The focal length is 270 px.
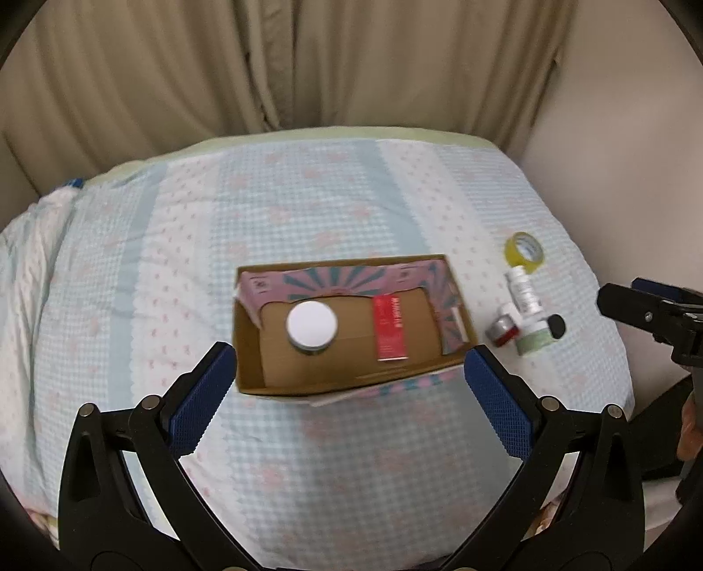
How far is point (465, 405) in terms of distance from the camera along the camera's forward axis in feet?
1.264

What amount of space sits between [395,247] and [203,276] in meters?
0.383

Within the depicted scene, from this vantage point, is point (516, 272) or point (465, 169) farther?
point (465, 169)

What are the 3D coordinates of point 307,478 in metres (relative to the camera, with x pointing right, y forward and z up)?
(-0.067, 0.303, -0.301)

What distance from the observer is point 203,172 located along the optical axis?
1.986 feet

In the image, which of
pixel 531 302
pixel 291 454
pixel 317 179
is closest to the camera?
pixel 291 454

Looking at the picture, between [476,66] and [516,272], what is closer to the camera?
[516,272]

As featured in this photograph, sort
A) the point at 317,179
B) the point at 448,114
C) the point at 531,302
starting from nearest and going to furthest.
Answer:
1. the point at 531,302
2. the point at 317,179
3. the point at 448,114

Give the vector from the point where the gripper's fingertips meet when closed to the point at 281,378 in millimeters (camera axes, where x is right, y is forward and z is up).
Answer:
(-109, 251, -132)

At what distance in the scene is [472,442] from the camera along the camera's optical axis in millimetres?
348

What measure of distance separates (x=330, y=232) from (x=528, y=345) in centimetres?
44.8

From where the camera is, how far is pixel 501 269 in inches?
21.69

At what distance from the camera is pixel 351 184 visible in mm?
628

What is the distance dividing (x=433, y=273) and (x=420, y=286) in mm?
44

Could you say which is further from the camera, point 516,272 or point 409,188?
point 409,188

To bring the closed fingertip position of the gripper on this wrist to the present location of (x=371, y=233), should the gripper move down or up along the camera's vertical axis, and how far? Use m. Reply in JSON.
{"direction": "up", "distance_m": 0.109}

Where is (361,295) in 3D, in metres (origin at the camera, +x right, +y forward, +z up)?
(0.014, 0.460, -0.043)

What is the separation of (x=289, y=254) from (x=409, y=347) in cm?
27.7

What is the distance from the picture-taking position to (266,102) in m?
0.698

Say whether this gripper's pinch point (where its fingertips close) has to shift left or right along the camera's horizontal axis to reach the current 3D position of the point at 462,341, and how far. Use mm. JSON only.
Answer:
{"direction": "right", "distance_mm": 165}

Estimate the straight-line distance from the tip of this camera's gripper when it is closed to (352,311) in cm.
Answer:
32.4

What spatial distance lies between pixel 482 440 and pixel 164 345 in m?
0.567

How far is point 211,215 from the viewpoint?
534 mm

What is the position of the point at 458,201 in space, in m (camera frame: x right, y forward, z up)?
(0.270, 0.648, 0.176)

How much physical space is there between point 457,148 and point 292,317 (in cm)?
77.2

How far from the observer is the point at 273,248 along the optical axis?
509mm

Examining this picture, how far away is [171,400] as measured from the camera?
6.5cm
